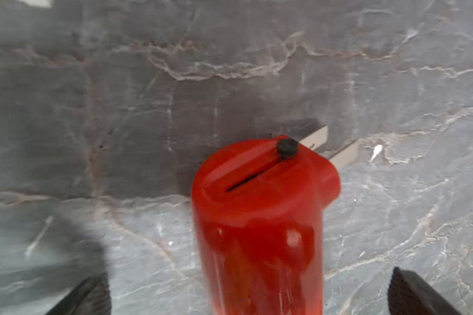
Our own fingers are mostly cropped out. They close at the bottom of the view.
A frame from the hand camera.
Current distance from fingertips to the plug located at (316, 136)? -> 5.2 cm.
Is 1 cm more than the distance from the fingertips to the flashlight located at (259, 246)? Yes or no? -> no
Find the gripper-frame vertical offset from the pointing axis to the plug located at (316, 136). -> Up: 3.1 cm.
